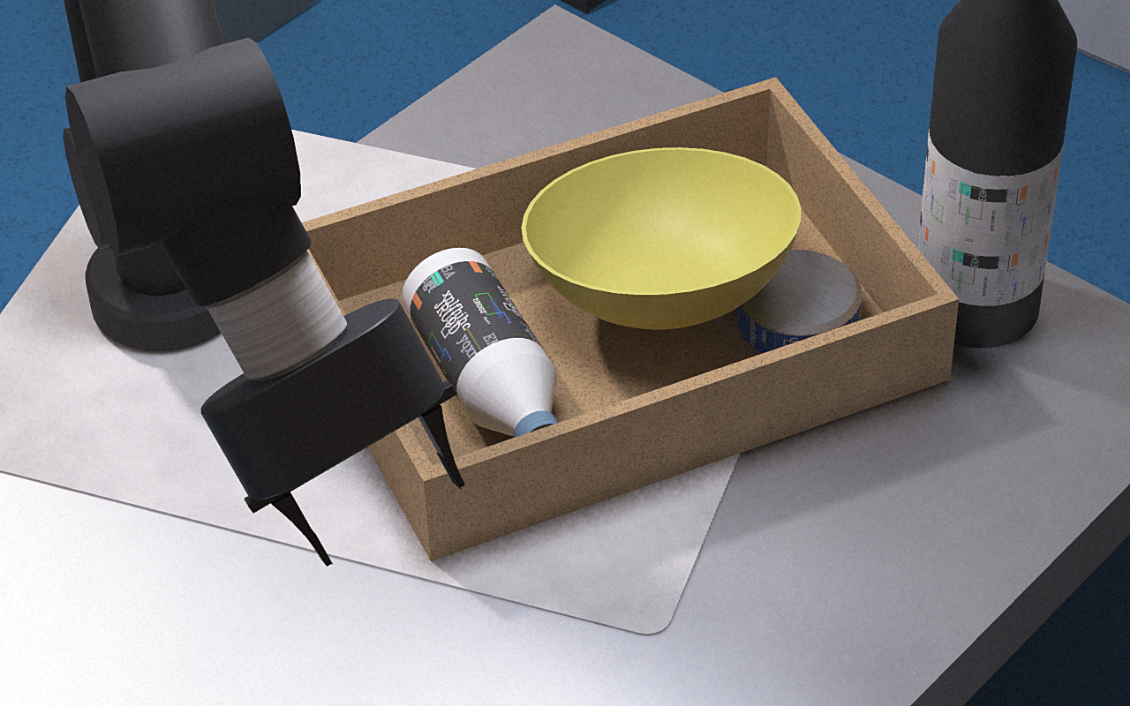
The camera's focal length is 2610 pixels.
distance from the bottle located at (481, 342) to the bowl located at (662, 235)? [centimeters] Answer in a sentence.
It's about 19cm.

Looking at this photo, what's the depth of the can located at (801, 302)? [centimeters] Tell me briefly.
177cm.

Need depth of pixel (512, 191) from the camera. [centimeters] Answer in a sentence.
It's about 184cm away.

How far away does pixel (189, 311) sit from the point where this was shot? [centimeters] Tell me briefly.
179cm.

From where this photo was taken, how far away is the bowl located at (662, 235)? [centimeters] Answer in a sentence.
It's 184cm away.

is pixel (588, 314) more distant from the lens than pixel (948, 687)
Yes.

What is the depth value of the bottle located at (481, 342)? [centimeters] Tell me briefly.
Depth: 171cm.

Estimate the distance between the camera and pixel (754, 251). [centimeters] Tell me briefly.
180cm.

